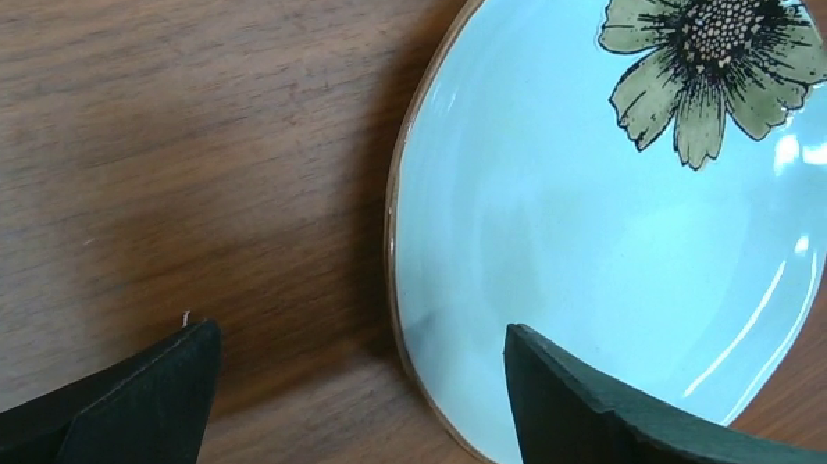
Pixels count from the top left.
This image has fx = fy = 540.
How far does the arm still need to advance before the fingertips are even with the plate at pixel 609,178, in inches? The plate at pixel 609,178: 2.6 inches.
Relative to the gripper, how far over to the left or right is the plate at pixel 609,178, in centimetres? 8.7 centimetres to the right, approximately.
